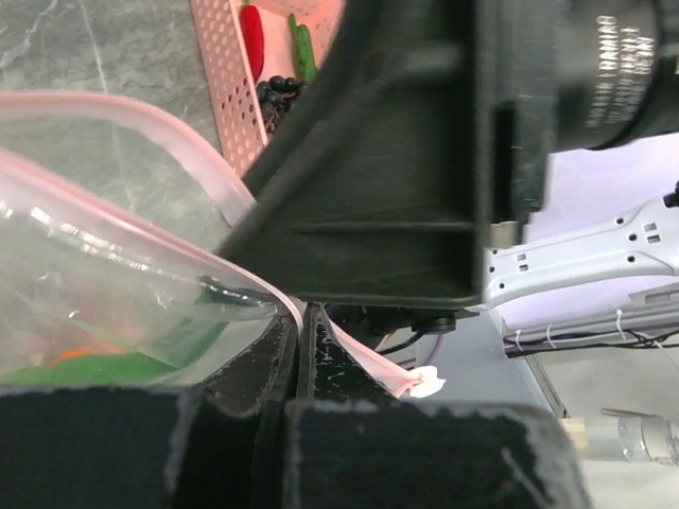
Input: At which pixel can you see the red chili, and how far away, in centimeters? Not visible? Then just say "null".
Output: (251, 22), 56.1 centimeters
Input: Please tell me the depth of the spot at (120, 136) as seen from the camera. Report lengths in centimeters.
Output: Roughly 42.4 centimeters.
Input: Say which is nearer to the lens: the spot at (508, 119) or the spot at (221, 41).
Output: The spot at (508, 119).
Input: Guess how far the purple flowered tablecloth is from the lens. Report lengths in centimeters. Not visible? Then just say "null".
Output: null
